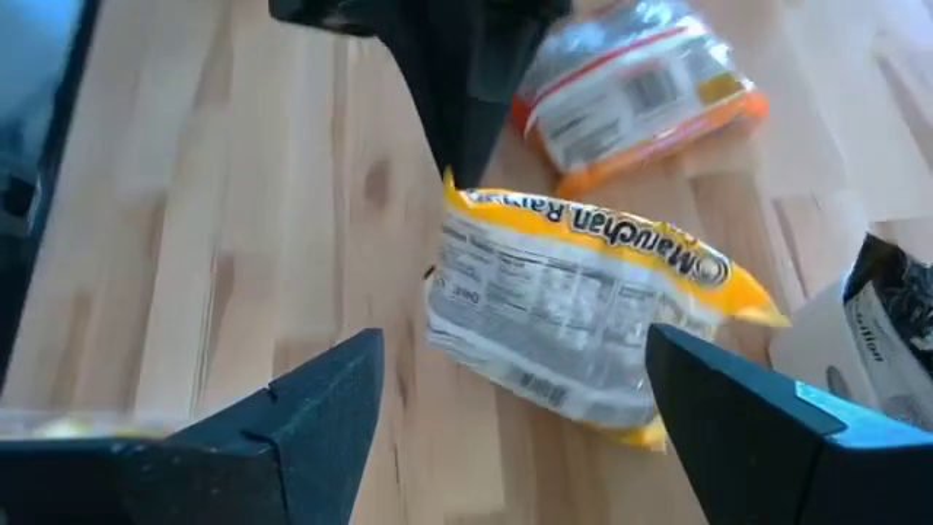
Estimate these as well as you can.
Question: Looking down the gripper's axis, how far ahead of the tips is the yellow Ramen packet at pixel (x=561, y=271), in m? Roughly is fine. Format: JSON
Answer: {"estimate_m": 0.07}

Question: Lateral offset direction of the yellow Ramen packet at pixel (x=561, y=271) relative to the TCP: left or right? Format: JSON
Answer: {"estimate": "right"}

